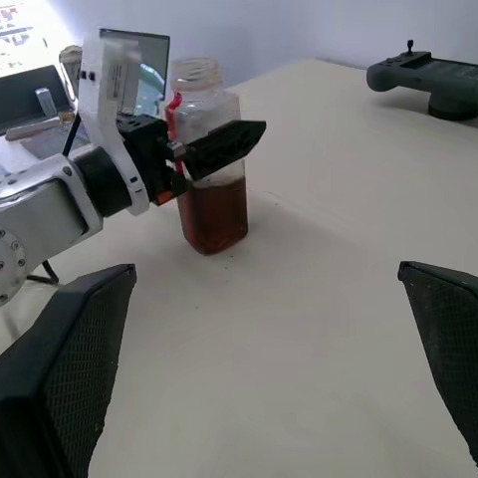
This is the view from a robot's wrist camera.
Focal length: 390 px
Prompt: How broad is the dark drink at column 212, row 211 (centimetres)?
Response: 6.2 cm

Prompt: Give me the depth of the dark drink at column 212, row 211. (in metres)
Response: 0.347 m

